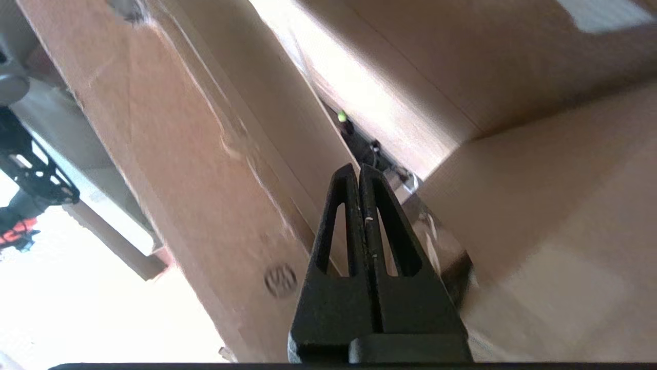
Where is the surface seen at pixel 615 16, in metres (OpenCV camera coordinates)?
(0.137, -0.081, 0.158)

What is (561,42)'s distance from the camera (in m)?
0.193

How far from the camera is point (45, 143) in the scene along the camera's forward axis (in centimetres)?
109.7

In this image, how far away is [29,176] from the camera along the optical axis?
0.972 meters

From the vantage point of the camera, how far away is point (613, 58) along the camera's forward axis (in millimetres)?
176

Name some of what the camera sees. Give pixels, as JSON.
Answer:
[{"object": "cardboard", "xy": [195, 179]}]

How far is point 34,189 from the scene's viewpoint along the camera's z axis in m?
0.965

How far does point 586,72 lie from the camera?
19.6 centimetres

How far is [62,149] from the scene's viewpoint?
44.15 inches

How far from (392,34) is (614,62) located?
20.3cm

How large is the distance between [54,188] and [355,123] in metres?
0.954

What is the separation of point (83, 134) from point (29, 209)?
0.482m

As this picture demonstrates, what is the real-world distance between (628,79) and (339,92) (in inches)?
26.21

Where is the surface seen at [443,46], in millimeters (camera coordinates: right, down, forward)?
(99, -121, 289)

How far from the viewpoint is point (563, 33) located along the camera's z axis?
187 mm
